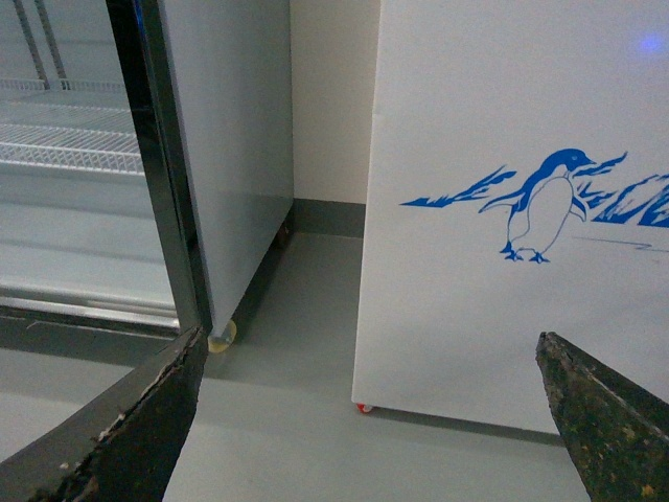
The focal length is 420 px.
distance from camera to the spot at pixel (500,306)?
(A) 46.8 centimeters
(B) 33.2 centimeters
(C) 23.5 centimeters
A
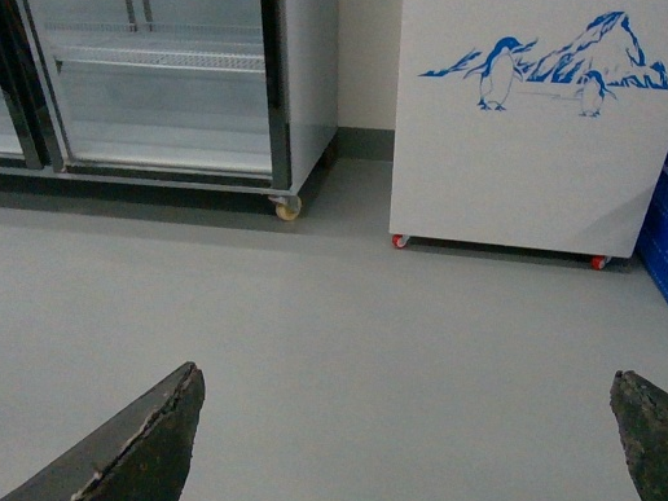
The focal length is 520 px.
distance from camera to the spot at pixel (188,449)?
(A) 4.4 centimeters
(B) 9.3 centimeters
B
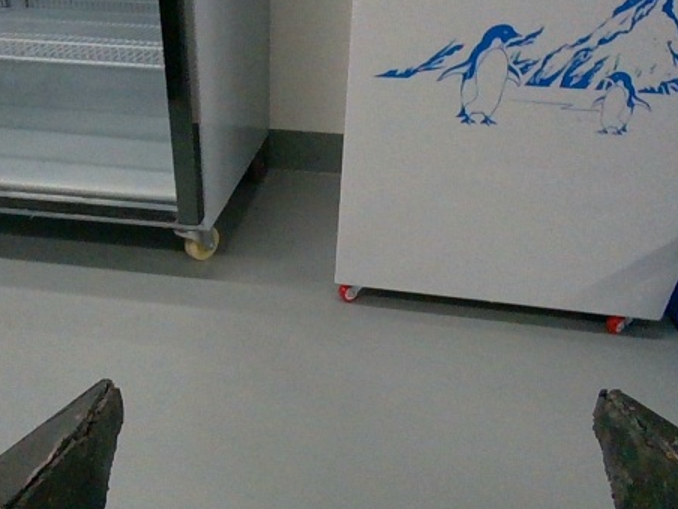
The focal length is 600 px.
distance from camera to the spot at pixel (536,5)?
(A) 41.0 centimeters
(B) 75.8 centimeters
B
